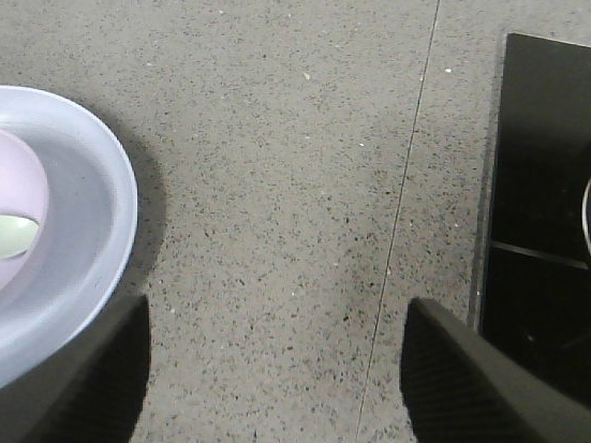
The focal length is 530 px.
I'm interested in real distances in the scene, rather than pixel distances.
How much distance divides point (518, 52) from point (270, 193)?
0.804 ft

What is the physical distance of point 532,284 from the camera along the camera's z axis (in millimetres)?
344

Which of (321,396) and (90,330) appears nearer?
(90,330)

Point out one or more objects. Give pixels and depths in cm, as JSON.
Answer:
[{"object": "black hob", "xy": [553, 200], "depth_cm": 37.5}]

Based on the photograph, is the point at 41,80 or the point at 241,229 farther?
the point at 41,80

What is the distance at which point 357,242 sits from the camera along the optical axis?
35.7 cm

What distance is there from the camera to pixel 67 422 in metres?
0.07

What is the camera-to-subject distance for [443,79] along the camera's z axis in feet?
1.41

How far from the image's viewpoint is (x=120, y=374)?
0.318ft

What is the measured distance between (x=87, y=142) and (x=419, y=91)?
0.839 feet

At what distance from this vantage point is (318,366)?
1.037 feet

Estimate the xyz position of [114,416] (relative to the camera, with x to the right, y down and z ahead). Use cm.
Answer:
(-3.2, 3.5, 9.5)

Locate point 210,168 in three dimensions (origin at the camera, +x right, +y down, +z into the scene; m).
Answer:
(-0.061, -0.038, 0.383)

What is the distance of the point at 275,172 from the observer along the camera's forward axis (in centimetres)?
38.3

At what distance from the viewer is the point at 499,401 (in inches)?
3.11

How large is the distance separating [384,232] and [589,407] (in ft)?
0.50

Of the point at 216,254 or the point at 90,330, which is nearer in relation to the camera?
the point at 90,330

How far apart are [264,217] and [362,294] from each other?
8.4 cm
